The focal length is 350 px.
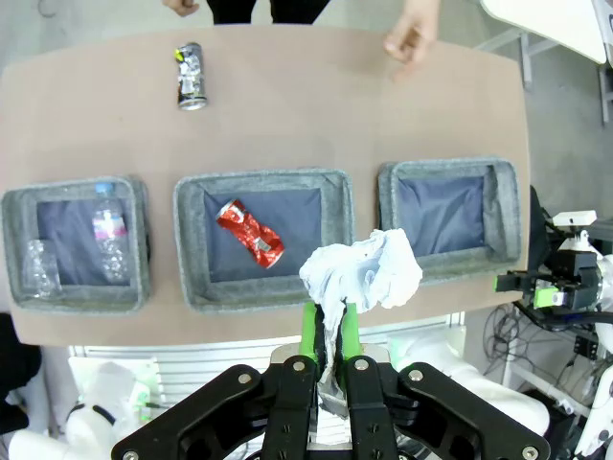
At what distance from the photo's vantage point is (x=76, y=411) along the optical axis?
52.0cm

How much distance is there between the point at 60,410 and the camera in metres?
1.377

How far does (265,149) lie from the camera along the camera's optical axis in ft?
1.970

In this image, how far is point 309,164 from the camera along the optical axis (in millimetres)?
620

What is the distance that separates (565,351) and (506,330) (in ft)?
2.870

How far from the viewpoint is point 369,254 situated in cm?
14.3

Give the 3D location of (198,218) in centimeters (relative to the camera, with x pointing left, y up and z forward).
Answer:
(19.5, 2.8, 58.1)

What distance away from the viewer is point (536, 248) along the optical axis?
1346 millimetres

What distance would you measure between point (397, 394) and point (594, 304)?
1.562 feet

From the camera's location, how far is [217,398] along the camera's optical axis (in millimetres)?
91

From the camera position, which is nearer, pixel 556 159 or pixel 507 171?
pixel 507 171

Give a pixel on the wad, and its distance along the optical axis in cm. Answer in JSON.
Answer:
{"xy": [363, 273], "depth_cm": 14.3}

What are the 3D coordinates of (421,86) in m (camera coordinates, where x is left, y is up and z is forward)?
(-0.228, 0.305, 0.644)

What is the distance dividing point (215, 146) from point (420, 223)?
0.417m

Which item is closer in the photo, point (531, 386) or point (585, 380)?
point (531, 386)

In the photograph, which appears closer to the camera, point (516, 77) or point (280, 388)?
point (280, 388)

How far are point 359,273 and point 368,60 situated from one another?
0.601m

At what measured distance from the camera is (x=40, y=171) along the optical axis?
51.6 cm
